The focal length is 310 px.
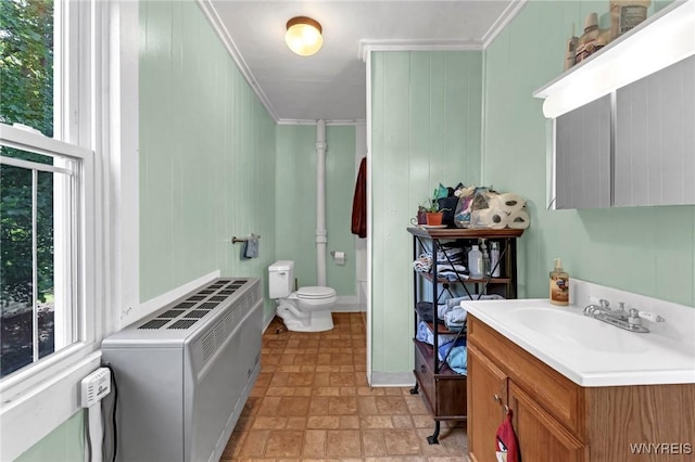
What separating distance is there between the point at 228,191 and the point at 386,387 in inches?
70.9

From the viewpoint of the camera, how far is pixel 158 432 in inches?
40.4

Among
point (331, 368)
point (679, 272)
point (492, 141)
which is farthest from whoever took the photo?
point (331, 368)

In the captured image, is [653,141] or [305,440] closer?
[653,141]

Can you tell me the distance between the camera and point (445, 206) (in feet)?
6.54

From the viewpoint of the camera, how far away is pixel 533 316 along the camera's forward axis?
4.27 ft

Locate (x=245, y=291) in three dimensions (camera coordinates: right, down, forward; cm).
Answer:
(-56, 33, 172)

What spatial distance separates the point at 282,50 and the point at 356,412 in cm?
252

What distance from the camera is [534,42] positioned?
1.67 metres

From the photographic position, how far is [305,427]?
1804mm

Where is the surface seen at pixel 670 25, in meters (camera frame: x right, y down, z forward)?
(0.90, -0.57, 0.87)

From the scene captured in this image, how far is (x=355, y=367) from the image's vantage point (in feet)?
8.34

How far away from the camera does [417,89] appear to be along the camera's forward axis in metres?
2.28

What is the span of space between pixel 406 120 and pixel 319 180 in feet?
5.94

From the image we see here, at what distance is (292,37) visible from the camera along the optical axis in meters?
1.97

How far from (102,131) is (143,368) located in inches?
31.6

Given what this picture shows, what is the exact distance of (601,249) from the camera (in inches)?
49.0

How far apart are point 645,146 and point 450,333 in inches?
47.1

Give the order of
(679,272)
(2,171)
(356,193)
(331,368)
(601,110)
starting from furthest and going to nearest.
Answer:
(356,193), (331,368), (601,110), (679,272), (2,171)

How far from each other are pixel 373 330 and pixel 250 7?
221 centimetres

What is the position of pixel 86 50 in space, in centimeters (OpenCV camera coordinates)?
(-86, -60, 104)

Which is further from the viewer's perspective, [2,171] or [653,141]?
[653,141]

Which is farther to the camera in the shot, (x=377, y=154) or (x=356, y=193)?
(x=356, y=193)
